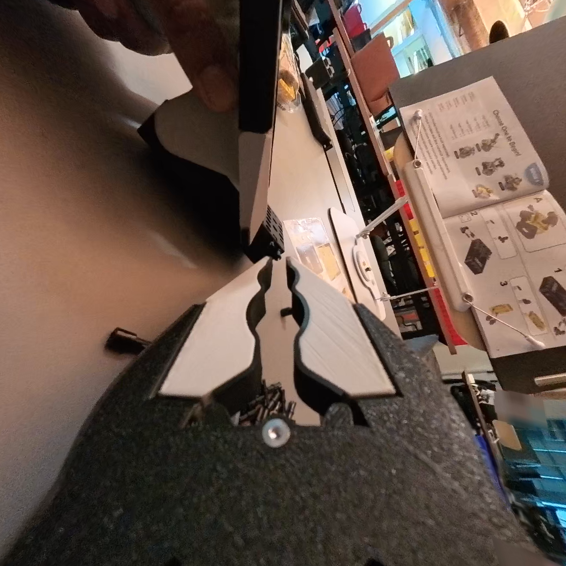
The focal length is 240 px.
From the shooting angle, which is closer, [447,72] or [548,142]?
[548,142]

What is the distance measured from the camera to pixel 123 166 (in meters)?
0.132

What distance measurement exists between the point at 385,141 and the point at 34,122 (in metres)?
2.510

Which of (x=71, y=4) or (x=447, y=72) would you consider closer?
(x=71, y=4)

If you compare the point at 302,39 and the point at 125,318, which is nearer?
the point at 125,318

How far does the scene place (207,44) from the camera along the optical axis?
3.88 inches

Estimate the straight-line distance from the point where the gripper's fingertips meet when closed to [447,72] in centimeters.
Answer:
43.3

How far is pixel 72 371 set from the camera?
91 mm

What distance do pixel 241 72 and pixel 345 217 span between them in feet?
1.374

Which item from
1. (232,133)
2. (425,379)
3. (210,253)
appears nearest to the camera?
(425,379)

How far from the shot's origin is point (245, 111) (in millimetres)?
105

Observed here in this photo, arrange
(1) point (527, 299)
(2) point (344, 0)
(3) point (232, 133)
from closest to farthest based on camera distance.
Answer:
(3) point (232, 133), (1) point (527, 299), (2) point (344, 0)

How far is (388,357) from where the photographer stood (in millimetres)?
74

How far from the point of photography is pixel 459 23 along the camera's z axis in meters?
4.572

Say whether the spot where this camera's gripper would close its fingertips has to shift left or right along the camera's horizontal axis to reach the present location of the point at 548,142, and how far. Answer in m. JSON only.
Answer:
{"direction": "right", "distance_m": 0.340}

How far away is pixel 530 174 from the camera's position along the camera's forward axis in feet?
0.990

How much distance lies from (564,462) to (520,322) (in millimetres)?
6567

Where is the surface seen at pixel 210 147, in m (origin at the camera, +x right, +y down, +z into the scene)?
(-0.038, -0.070, 0.123)

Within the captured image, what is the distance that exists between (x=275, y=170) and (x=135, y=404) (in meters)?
0.285

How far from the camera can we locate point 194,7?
0.303 feet

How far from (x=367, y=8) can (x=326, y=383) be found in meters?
7.284

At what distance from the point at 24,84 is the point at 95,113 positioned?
2.7 centimetres

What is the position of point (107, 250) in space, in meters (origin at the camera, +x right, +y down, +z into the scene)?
(-0.083, -0.016, 0.113)

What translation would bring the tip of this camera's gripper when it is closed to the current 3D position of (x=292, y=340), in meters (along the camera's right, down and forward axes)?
(0.008, 0.066, 0.061)

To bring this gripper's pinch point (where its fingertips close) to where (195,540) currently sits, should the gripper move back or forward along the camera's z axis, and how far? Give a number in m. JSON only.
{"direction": "back", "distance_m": 0.114}

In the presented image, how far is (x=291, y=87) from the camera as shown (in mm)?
343

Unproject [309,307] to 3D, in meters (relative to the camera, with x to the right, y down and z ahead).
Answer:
(0.010, 0.010, 0.095)
